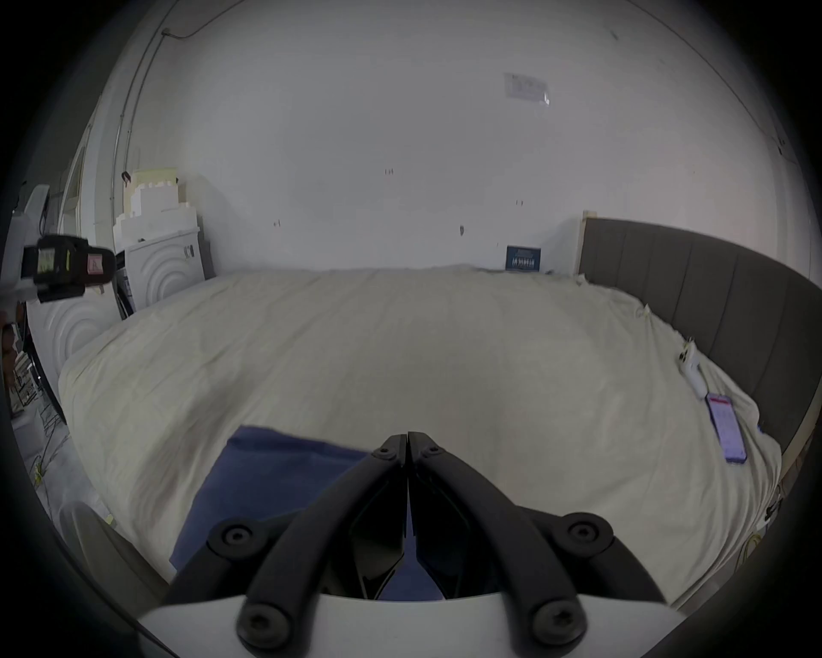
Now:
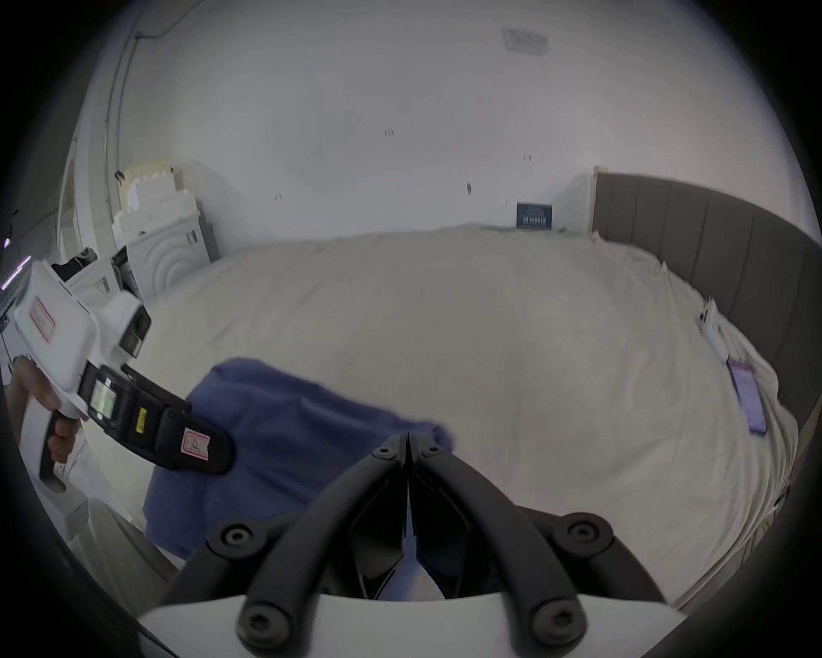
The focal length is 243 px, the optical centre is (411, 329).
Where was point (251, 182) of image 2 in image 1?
[252, 204]
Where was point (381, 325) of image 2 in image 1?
[373, 365]
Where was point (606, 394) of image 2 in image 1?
[581, 434]
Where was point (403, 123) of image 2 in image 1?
[403, 161]
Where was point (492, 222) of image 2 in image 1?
[482, 264]
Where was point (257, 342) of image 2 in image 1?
[252, 370]
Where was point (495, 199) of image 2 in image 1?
[486, 242]
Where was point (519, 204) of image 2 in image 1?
[509, 247]
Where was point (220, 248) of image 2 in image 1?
[216, 267]
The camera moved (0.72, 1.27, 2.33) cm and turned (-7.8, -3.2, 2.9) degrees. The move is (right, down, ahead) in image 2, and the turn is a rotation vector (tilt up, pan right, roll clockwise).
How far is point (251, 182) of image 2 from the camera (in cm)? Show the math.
In image 1: (252, 204)
Lens distortion: too large to triangulate
Depth ≈ 100.8 cm
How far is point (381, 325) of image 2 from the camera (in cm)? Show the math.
In image 1: (373, 365)
Lens distortion: small
Corrected for the turn = (373, 365) rotated by (7.8, 3.2, -2.9) degrees = (388, 333)
Shift in y = 333 − 325 = 8 px, too small to triangulate
Depth ≈ 35.4 cm
